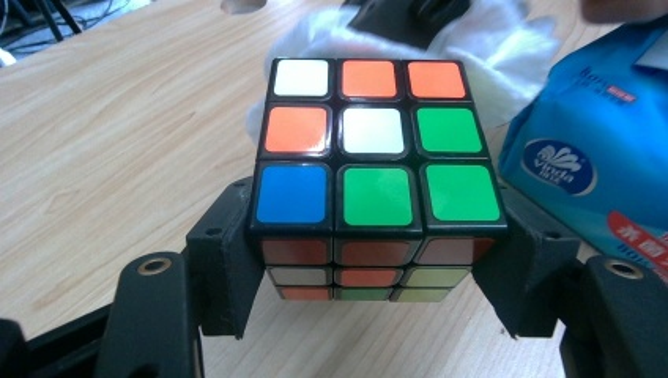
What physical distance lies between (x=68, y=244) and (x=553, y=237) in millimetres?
233

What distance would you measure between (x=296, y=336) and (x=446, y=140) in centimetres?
12.4

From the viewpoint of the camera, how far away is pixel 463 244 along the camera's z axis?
6.8 centimetres

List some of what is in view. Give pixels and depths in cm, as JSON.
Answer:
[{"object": "white wet wipe", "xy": [503, 40], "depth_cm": 10.5}, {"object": "scrambled puzzle cube", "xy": [377, 161], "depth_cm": 7.2}]

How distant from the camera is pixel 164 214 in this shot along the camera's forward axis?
0.666ft

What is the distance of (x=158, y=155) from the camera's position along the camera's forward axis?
0.232 m

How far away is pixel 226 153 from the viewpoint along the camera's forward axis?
231mm

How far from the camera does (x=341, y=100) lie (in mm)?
81

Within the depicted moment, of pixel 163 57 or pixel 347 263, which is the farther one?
pixel 163 57

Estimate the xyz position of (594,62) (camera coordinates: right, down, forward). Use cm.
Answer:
(12.6, -6.2, 16.4)

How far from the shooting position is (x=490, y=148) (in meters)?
0.226

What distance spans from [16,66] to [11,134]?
99mm

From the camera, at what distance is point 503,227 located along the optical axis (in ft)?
0.212

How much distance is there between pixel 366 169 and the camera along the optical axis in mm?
71

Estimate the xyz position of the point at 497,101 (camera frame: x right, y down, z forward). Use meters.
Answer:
(0.052, -0.028, 0.108)

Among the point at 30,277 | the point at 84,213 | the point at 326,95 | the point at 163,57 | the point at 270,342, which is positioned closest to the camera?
the point at 326,95

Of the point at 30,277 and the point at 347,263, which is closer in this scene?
the point at 347,263
